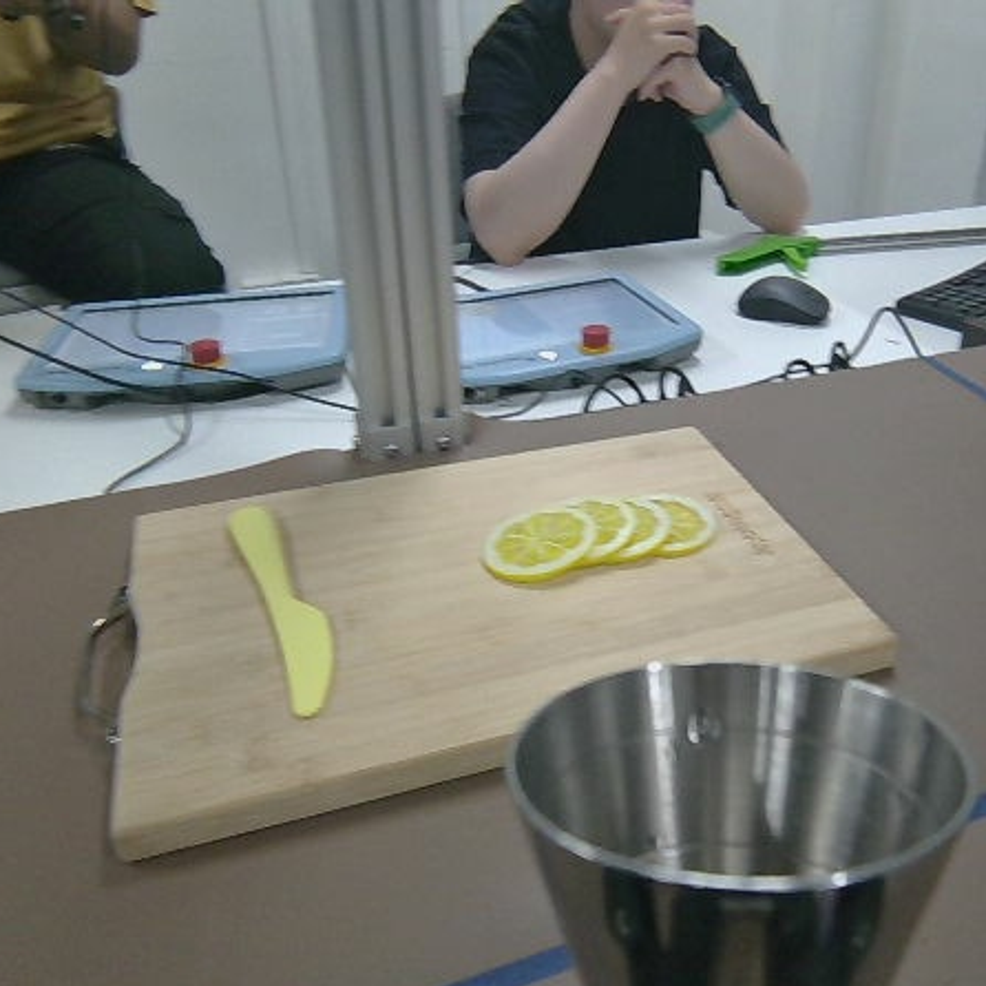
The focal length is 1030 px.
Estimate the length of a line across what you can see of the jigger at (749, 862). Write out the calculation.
Actual size ≈ 4.1 cm
Opposite edges: (538, 862), (945, 862)
Apparent size = 945 − 538 = 407 px
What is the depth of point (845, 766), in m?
0.13
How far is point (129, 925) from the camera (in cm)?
35.5
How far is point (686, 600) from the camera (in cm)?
49.2
